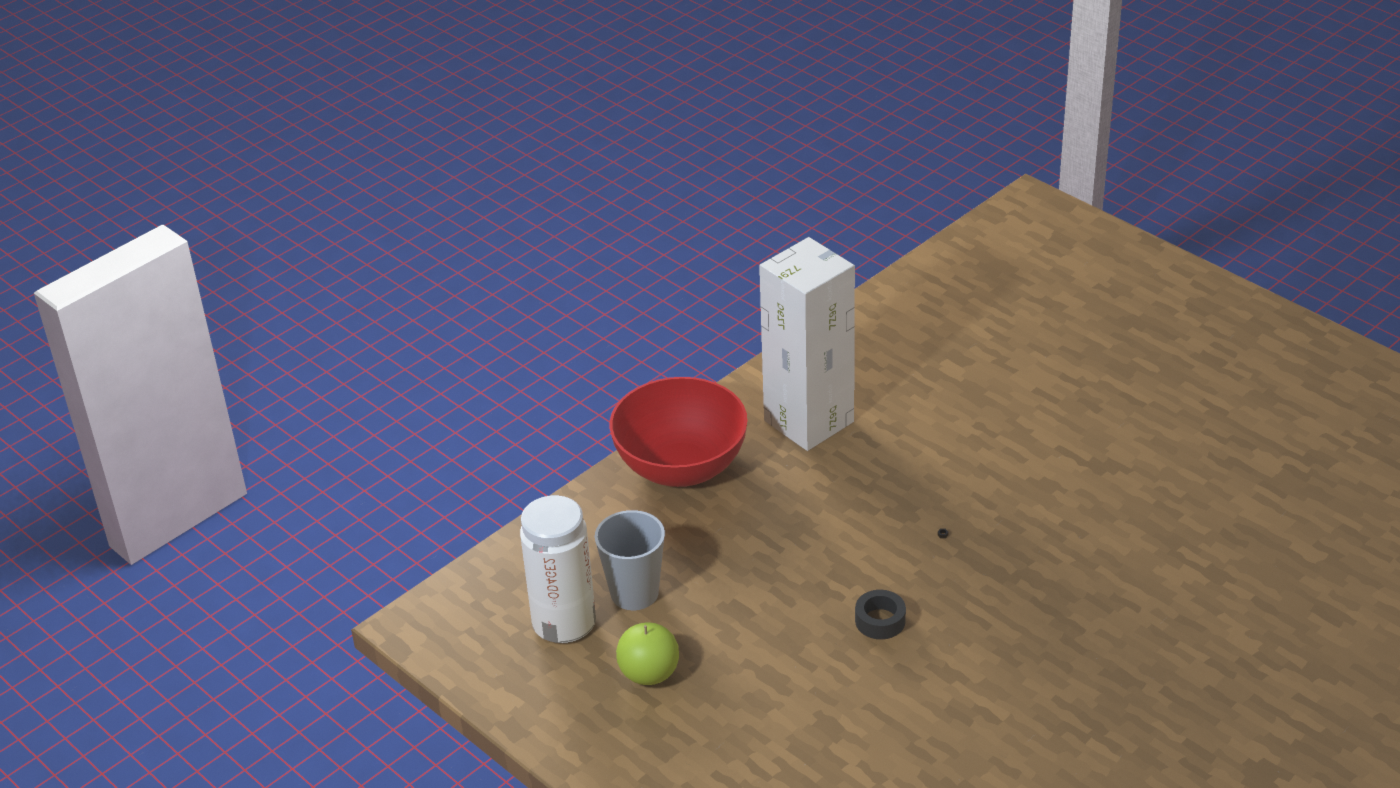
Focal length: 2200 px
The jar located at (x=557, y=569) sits 7 ft from the camera.
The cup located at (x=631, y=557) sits 7 ft from the camera.
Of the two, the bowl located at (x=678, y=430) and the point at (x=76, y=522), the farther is the point at (x=76, y=522).
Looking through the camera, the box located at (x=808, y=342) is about 7 ft away.
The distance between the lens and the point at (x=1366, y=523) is 7 ft.
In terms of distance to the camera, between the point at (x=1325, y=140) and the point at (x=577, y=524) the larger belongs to the point at (x=1325, y=140).
